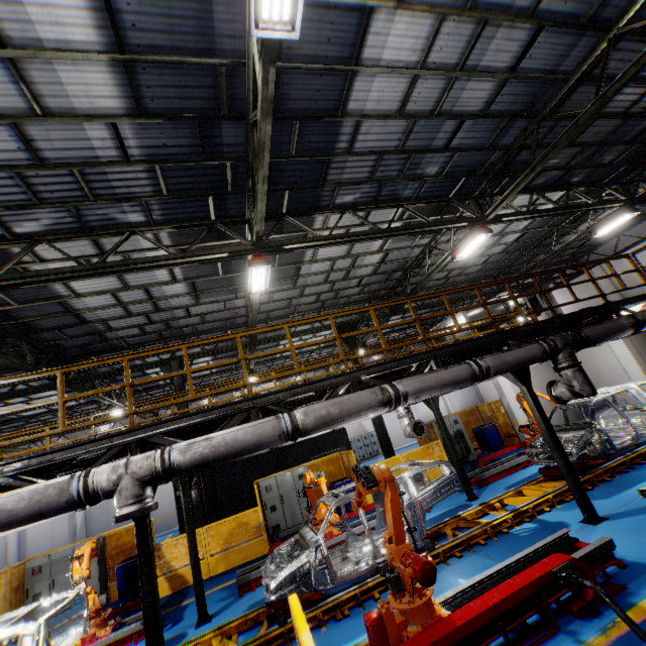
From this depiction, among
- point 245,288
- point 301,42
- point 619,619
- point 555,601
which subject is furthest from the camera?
point 245,288

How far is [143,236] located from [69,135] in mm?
2545

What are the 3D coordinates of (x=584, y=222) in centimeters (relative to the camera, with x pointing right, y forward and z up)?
(1339, 1652, 514)

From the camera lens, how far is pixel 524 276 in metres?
8.75

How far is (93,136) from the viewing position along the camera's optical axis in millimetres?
5777

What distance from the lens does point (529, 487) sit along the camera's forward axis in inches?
351

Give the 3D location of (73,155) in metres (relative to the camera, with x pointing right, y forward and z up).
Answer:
(-4.63, 5.98, 3.09)

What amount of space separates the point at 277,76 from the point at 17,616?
36.6 ft

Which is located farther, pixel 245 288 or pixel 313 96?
pixel 245 288

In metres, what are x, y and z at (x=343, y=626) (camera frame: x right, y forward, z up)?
(0.37, 5.72, -5.37)

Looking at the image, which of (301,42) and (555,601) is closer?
(555,601)

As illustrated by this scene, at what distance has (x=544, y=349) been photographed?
7.18 m

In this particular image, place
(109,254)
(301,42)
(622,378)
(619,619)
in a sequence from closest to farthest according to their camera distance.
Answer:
1. (619,619)
2. (301,42)
3. (109,254)
4. (622,378)

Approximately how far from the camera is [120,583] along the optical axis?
10.6m

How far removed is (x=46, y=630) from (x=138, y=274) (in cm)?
795

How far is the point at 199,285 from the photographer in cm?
1132

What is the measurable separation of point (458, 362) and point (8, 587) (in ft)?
50.5

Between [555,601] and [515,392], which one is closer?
[555,601]

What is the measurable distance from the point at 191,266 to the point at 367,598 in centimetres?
959

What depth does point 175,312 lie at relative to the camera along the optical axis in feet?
41.4

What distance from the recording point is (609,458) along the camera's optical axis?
8.55m

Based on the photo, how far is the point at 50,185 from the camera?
6.37 metres

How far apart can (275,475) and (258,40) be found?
13993 mm
